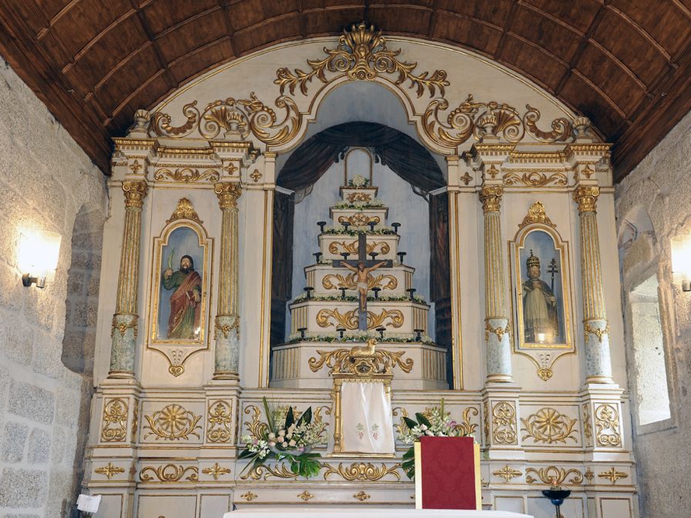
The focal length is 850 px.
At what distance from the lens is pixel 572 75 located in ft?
34.4

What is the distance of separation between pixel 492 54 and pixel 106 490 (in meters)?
7.17

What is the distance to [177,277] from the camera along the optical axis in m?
10.4

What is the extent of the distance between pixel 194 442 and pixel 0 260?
11.0 feet

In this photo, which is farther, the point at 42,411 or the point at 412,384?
the point at 412,384

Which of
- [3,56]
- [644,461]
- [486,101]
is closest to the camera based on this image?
[3,56]

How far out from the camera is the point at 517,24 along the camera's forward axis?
10.3 meters

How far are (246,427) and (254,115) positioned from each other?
4.01 m

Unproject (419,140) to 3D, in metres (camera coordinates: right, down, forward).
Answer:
(0.98, -1.56, 11.10)

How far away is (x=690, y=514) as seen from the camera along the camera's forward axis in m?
8.13

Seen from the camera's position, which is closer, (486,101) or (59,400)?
(59,400)

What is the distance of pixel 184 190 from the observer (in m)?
10.8

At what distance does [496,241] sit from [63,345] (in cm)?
537

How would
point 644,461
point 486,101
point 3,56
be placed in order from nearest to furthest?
point 3,56 → point 644,461 → point 486,101

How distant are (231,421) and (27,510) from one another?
2.41 m

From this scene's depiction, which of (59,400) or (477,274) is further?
(477,274)

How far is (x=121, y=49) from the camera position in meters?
9.70

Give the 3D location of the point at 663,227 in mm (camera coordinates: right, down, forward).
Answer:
(3415, -339, 9025)

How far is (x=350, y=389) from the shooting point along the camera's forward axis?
32.3ft

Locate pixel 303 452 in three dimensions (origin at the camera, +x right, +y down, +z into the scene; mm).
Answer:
(-468, 2174, 9518)

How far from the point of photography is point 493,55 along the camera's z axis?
1115 centimetres

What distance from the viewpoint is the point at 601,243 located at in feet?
34.2

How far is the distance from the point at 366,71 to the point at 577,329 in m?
4.27
